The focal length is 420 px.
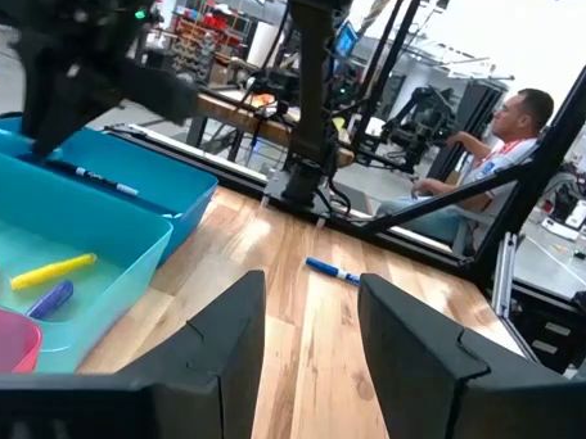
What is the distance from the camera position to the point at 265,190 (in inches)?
30.03

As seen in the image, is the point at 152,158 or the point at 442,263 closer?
the point at 152,158

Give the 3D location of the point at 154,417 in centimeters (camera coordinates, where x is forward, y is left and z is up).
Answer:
(3.5, 1.2, -1.7)

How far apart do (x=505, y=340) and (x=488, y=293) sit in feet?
0.561

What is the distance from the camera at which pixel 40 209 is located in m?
0.402

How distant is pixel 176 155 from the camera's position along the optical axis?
0.768 metres

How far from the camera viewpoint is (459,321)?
60.7 cm

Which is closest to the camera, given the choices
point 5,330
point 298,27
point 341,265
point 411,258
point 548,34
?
point 5,330

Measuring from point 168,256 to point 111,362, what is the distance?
6.94 inches

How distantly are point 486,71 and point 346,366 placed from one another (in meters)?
3.910

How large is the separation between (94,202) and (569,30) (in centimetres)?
421.1

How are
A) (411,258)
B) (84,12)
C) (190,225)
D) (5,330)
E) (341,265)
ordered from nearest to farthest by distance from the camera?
(5,330) → (84,12) → (190,225) → (341,265) → (411,258)

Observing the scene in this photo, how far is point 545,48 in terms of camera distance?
3.513 metres

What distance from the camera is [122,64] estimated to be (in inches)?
12.10

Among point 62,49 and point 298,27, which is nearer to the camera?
point 62,49

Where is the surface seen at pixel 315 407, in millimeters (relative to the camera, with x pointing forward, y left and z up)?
(343, -18, -156)

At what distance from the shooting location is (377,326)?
9.3cm

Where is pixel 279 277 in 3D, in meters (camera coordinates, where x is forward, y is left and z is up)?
(0.528, 0.017, -0.074)

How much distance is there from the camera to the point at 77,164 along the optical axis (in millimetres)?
575

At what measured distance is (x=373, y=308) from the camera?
0.313 ft

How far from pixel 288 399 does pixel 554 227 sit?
4475 mm

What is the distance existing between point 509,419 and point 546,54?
429.8cm

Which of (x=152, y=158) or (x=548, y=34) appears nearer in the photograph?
(x=152, y=158)
